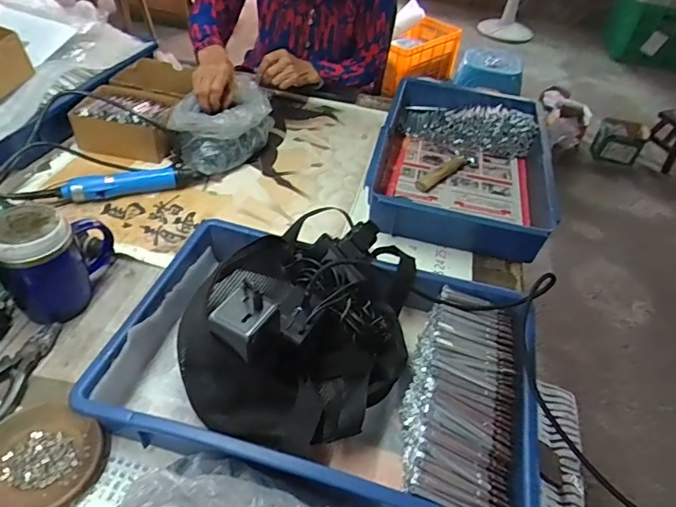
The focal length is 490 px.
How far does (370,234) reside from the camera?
24.09 inches

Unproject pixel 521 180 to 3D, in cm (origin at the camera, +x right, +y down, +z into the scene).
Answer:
(33.1, -13.1, 87.9)

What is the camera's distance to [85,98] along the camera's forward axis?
81.2 cm

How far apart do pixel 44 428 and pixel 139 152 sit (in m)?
0.49

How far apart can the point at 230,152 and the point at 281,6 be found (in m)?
0.45

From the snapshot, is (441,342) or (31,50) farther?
(31,50)

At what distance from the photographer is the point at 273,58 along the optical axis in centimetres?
93.2

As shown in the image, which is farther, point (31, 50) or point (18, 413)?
point (31, 50)

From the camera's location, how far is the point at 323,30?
108.4 cm

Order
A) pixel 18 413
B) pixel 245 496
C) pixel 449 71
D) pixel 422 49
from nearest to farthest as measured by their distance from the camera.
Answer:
pixel 245 496 < pixel 18 413 < pixel 422 49 < pixel 449 71

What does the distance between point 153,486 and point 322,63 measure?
2.875ft

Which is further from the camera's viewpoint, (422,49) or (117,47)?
(422,49)

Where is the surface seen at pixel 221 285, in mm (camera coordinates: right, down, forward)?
(-148, 40, 618)

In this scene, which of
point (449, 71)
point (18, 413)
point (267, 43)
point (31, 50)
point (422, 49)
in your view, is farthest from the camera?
point (449, 71)

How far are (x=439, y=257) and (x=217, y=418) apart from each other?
15.71 inches

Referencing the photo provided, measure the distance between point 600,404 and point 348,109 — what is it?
1.01 meters

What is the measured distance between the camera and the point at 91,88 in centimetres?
87.9

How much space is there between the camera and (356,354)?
1.827ft

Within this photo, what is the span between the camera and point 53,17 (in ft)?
2.93

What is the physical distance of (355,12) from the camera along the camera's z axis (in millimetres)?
1054

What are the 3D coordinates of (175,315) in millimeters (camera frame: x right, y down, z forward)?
(-190, 72, 571)

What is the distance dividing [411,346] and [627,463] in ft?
3.26

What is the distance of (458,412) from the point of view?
46.6cm
